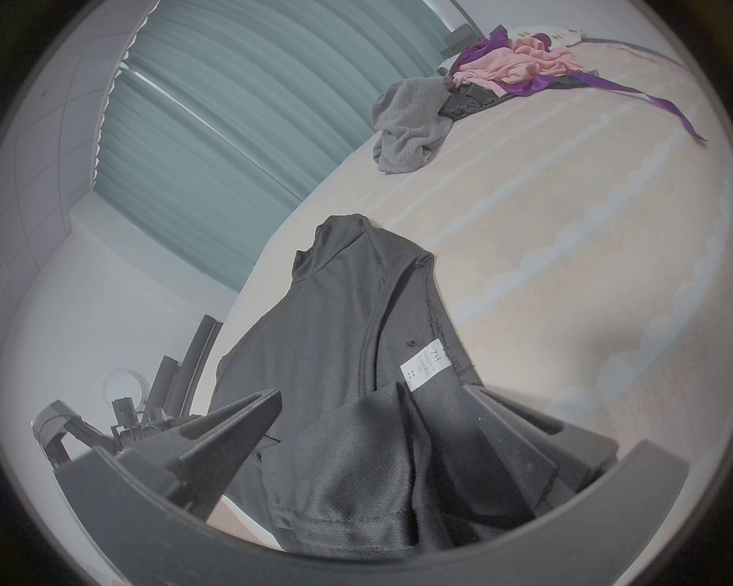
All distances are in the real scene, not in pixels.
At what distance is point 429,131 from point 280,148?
1.467 meters

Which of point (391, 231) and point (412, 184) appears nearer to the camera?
point (391, 231)

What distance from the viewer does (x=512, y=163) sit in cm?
14.3

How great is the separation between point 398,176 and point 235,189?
178.0 cm

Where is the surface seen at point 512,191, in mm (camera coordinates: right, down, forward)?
(123, -86, 131)

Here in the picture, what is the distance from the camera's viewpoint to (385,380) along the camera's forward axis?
127 mm

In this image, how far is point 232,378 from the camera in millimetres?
347

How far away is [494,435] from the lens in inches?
2.27

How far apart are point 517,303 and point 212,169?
2.095 meters

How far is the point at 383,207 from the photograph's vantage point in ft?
0.899

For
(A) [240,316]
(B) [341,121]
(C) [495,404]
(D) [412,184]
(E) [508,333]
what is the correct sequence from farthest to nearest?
(B) [341,121] > (A) [240,316] > (D) [412,184] > (E) [508,333] > (C) [495,404]

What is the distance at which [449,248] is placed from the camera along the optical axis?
0.152 m

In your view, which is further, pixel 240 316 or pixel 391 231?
pixel 240 316

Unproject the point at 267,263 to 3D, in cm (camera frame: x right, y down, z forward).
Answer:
(-43.2, -13.0, 80.1)

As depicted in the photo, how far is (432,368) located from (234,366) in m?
0.444

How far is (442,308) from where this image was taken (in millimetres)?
128

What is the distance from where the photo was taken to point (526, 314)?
8.9 centimetres

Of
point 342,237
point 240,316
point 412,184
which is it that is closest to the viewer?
point 412,184

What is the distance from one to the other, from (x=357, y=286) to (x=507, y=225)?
144 millimetres

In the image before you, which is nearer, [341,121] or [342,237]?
[342,237]

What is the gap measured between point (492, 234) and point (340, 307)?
6.03 inches

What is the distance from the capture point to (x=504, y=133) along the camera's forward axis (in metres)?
0.172

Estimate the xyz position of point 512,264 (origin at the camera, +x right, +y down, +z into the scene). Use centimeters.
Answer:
(9.3, -1.8, 10.8)
